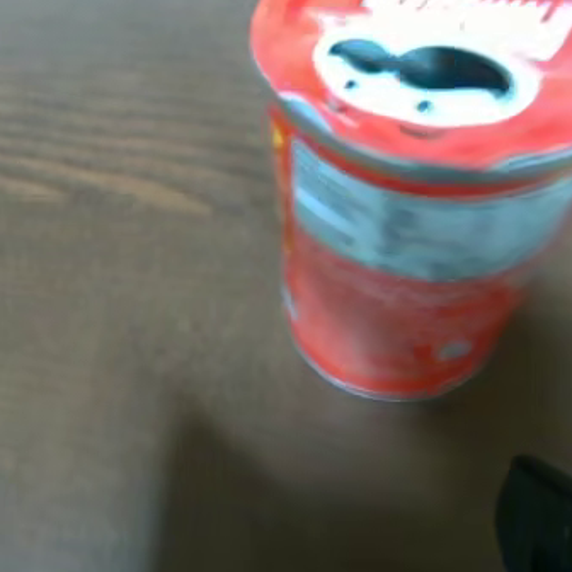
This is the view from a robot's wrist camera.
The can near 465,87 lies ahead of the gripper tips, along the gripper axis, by 2.8 centimetres.
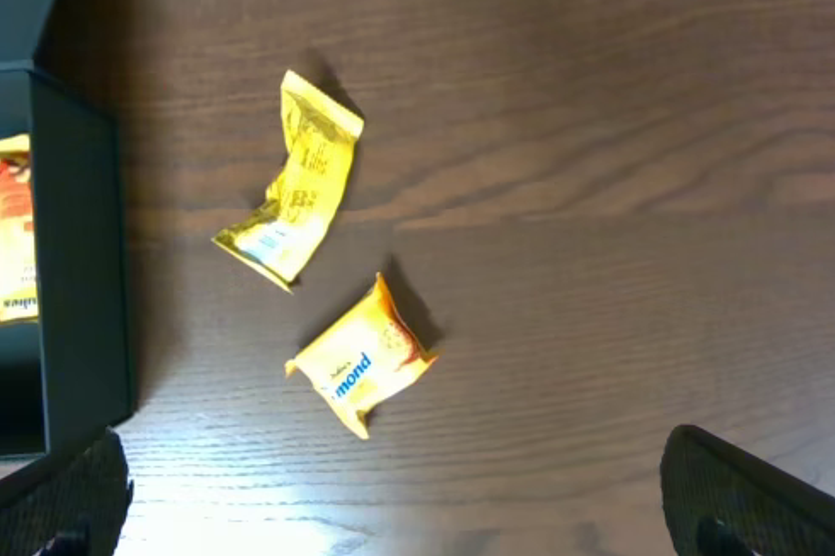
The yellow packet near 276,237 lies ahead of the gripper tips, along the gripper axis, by 20.2 centimetres.
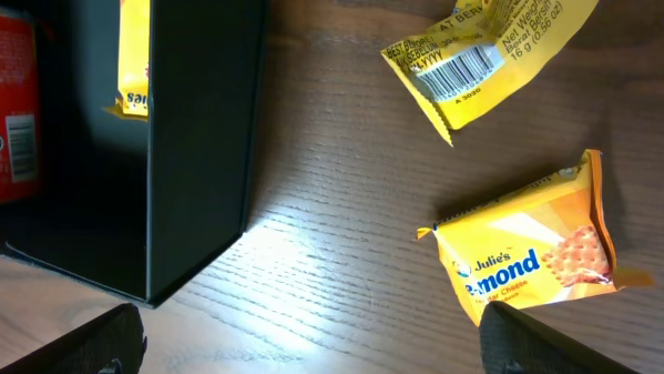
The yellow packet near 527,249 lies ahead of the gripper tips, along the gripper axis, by 5.4 centimetres.
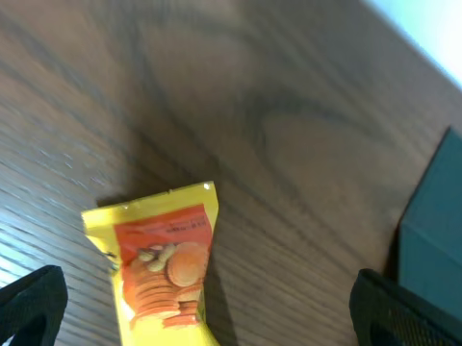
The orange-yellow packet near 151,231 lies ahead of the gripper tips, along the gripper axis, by 5.3 centimetres.
